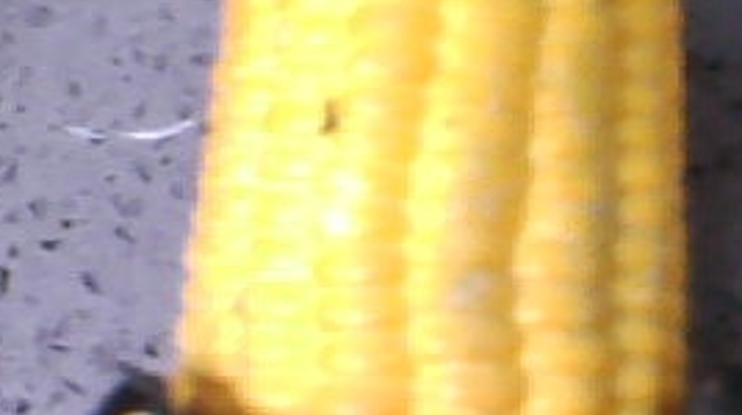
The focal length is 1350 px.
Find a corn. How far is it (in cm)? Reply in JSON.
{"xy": [433, 333], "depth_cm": 11.0}
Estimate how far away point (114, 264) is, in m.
0.17
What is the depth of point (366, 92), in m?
0.12
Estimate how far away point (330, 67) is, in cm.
11.9
